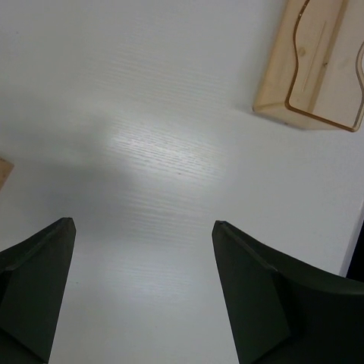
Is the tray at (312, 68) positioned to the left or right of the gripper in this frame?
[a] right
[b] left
a
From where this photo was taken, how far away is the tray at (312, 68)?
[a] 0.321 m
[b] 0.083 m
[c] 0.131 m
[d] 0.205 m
a
